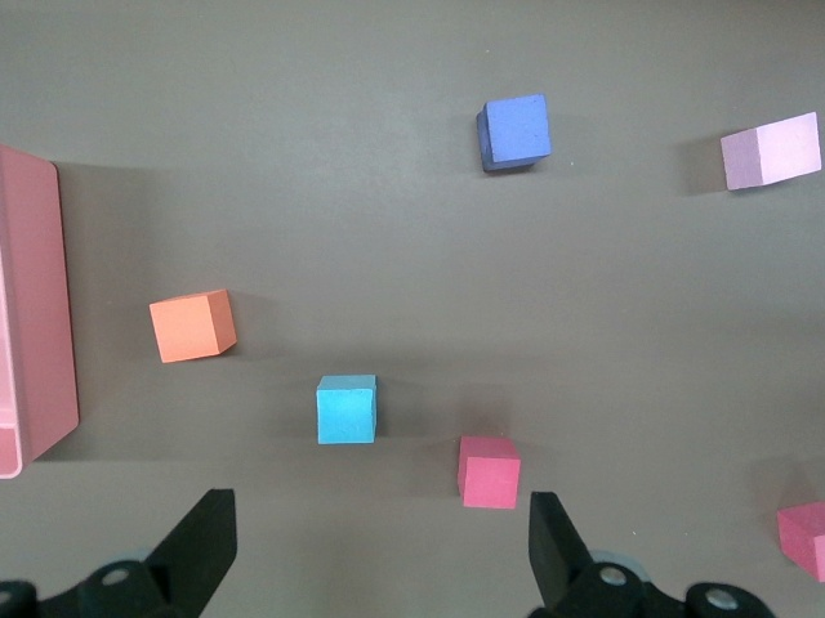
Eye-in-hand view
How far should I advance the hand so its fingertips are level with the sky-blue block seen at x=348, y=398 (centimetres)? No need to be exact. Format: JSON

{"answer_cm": 35}

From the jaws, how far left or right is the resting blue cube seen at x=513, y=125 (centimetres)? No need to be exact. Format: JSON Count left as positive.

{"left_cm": -11}

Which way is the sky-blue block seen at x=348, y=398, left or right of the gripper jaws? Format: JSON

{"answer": "left"}

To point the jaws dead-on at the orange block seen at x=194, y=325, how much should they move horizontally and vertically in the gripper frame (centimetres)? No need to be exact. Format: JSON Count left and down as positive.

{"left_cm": 22, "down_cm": -2}

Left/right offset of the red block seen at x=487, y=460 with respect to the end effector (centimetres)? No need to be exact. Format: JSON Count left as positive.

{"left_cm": -9}

